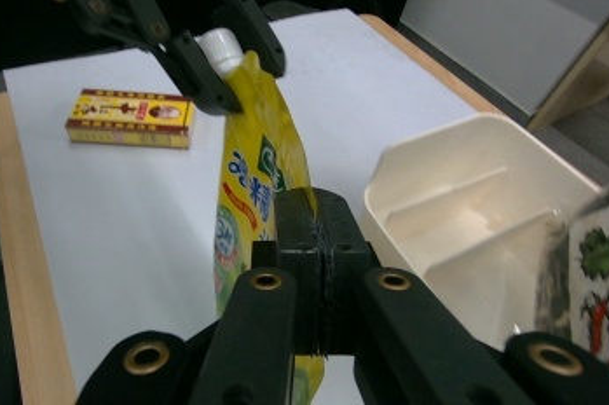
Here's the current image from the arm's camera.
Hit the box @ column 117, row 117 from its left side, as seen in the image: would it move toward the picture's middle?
yes
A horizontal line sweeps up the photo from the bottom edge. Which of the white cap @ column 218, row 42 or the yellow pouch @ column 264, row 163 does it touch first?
the yellow pouch
